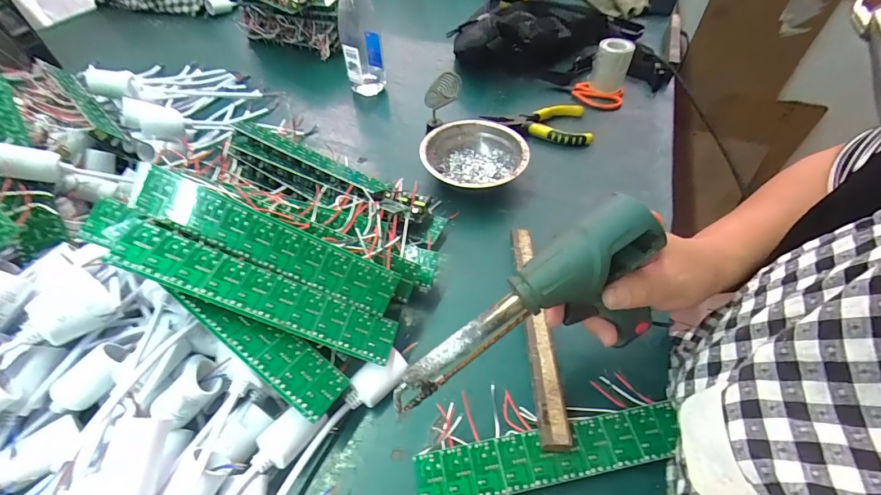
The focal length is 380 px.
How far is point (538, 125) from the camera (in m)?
0.530
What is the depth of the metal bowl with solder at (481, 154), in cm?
48.2
